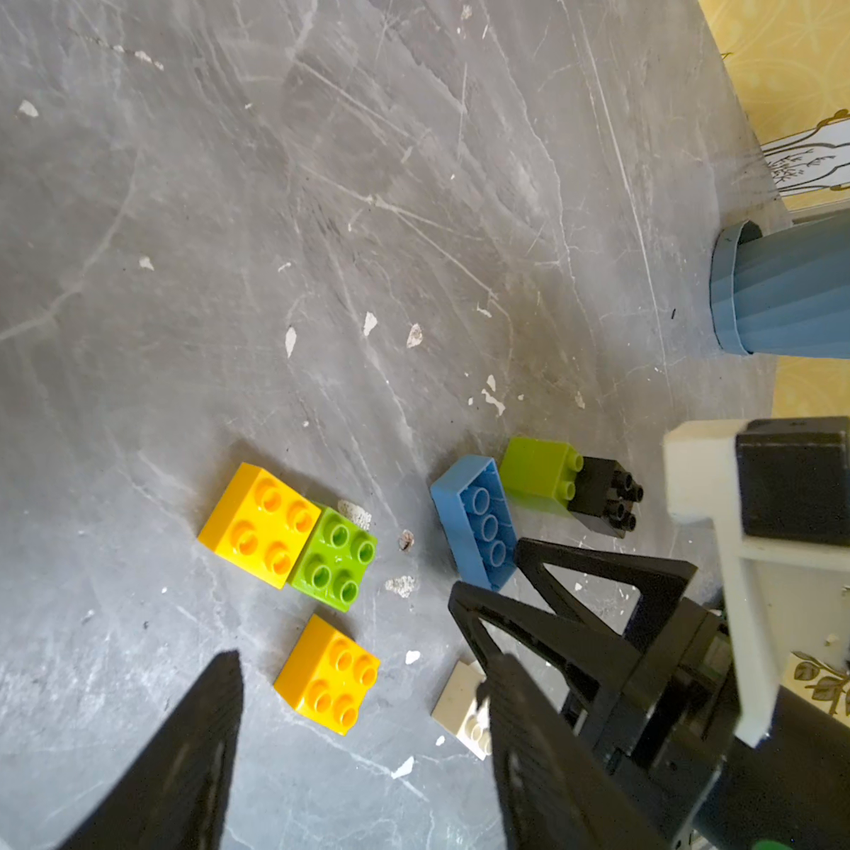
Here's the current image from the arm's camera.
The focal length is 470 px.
Operator check: the blue brick near 469,494 left or right of TCP?

right

Is the green brick near 336,556 beyond where the jaws end up after a 0.06 m advance along their pointing direction?

Yes

How far do I need to slide sideways to line up with the green brick near 336,556? I need it in metres.

left: 0.008

